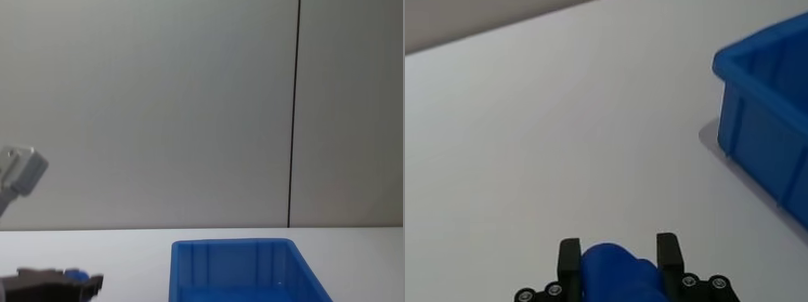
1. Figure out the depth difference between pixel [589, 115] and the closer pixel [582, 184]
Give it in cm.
4.3
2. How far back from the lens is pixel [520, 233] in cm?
25.1
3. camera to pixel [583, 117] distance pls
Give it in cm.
31.5
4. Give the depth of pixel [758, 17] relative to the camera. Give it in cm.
40.3
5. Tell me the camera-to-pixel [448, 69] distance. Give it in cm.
35.4
